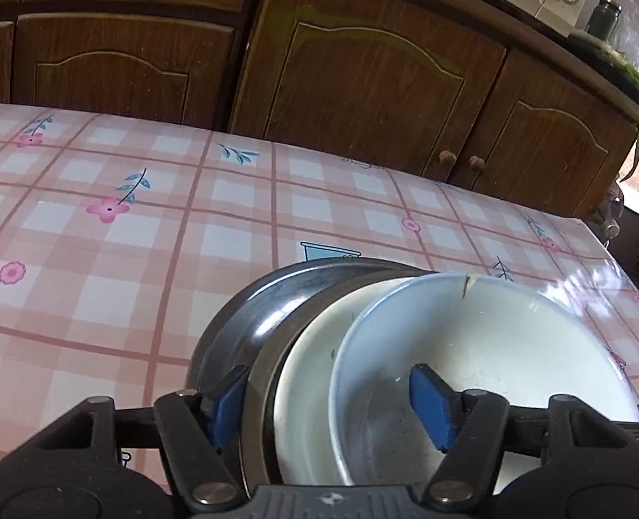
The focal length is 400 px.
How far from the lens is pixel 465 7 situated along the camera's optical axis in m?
0.464

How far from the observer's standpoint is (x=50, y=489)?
1.96 inches

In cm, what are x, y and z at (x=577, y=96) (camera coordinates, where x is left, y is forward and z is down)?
(-44.6, 55.5, -29.3)

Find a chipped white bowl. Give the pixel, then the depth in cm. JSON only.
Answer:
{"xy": [499, 344], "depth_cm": 16.3}

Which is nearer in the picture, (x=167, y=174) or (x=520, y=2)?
(x=167, y=174)

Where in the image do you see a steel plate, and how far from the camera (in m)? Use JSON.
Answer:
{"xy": [251, 322], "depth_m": 0.178}

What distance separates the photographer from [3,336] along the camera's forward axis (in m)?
0.159

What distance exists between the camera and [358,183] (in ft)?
1.308

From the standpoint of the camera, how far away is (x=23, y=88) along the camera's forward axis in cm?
46.7

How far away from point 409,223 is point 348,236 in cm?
8.0

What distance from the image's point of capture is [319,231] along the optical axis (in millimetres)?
312

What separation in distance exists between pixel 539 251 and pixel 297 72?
399 mm

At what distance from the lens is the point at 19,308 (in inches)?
6.87

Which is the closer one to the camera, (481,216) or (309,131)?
(481,216)

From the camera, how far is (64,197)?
25.3 cm

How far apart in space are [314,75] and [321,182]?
0.800ft

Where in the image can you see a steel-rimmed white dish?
(315, 388)

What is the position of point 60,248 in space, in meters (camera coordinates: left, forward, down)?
(0.164, 0.216, -0.009)

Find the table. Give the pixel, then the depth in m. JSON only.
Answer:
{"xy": [67, 248], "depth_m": 0.219}

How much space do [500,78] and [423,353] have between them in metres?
0.557

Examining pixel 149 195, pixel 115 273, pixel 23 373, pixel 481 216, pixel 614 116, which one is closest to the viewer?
pixel 23 373
